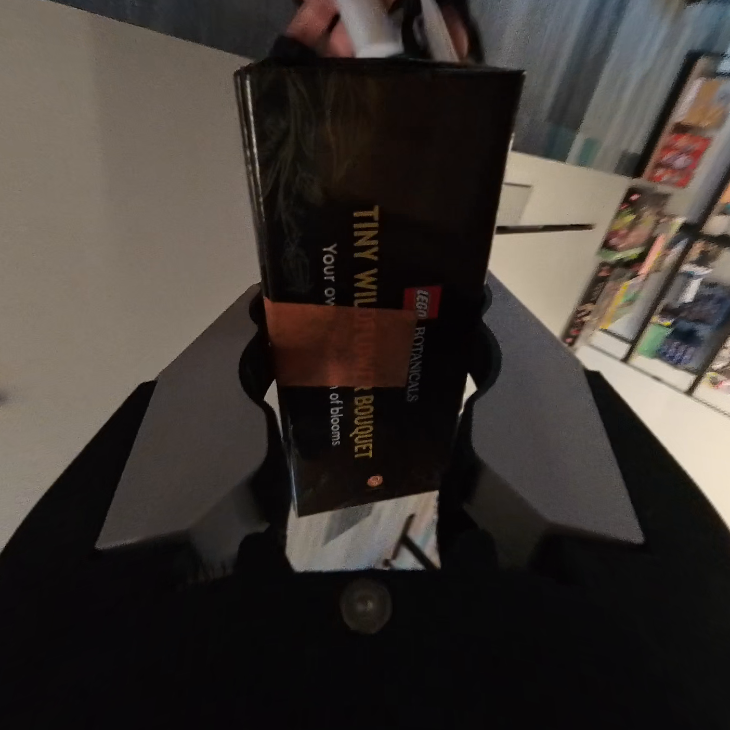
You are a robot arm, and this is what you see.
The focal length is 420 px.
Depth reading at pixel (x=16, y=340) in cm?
38.4cm
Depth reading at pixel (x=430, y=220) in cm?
9.1cm
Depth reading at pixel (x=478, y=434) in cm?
7.8cm
